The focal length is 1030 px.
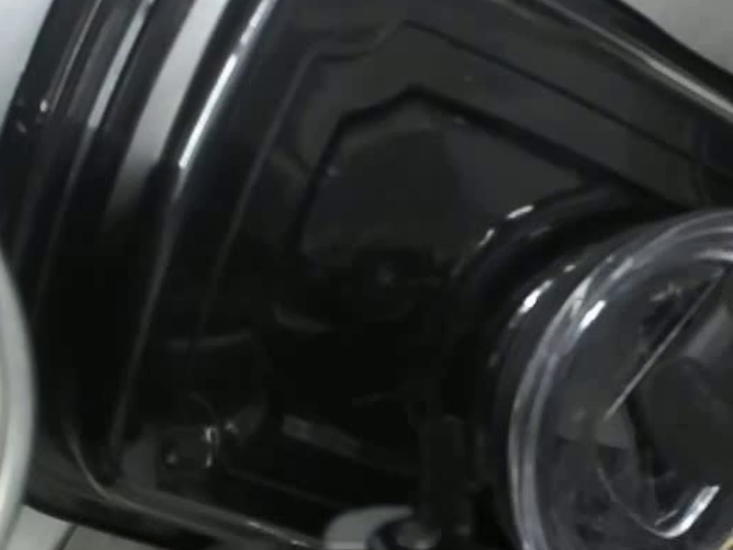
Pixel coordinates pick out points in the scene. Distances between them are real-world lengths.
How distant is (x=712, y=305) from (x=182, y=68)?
0.109 m

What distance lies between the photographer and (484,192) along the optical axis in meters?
0.185

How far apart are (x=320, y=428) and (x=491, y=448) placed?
0.108 feet

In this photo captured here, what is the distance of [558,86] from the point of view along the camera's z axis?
7.35 inches

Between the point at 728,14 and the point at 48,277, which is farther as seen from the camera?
the point at 728,14

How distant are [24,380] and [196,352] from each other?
56 mm

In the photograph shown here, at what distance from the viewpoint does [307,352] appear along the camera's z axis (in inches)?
7.08

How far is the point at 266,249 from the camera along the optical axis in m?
0.175

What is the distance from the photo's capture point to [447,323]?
187 mm

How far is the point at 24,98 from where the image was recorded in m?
0.191

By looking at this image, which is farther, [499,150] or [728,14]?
[728,14]

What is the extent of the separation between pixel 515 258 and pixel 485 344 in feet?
0.055

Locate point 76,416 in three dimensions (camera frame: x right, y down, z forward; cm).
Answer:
(-4.7, 2.3, 17.1)

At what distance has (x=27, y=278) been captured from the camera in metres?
0.172

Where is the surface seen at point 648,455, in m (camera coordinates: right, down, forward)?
(0.056, 0.036, 0.199)

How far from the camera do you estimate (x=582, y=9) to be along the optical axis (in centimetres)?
20.5

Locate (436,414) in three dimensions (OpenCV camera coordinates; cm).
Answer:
(1.3, 2.6, 18.9)

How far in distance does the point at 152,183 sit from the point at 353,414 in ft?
0.174

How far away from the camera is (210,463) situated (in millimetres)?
177

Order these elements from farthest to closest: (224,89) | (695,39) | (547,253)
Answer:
(695,39) > (547,253) > (224,89)

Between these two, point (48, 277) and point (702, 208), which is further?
point (702, 208)

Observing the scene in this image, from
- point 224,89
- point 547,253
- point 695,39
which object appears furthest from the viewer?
point 695,39

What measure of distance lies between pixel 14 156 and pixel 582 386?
109 mm
